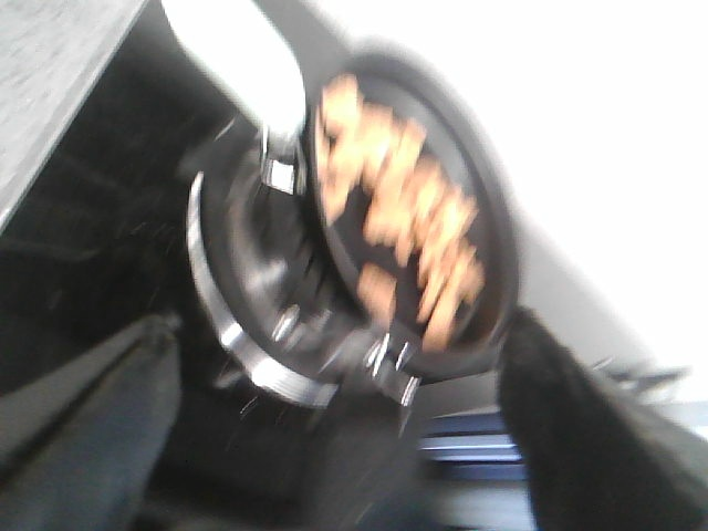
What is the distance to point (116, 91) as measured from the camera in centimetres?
26.6

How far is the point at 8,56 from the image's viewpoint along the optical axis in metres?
0.23

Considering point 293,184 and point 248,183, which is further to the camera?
point 248,183

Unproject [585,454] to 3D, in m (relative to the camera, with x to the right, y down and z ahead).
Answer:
(0.034, 0.031, 0.080)

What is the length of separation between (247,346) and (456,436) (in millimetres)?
188

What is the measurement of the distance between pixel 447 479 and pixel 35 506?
347 millimetres

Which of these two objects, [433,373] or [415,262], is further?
[415,262]

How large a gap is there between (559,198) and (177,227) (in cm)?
51.5

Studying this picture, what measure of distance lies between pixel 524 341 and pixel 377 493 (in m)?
0.26

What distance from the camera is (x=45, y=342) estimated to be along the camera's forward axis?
0.21 m

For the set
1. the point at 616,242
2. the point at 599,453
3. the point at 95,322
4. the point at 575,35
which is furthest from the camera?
the point at 616,242

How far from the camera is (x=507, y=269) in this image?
0.34 m

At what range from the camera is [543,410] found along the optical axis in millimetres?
91

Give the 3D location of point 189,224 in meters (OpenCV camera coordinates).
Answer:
(-0.082, -0.008, 0.270)

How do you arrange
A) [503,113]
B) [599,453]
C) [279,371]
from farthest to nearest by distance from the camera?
[503,113], [279,371], [599,453]

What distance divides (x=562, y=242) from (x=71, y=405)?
658 mm

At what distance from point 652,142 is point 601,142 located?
0.05 m

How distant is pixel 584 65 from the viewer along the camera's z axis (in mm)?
498

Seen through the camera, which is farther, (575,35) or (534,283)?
(534,283)

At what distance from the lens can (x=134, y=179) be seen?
260 mm

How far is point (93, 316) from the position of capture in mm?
229

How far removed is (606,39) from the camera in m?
0.47

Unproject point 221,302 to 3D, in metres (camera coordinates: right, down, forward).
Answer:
(-0.065, 0.030, 0.265)
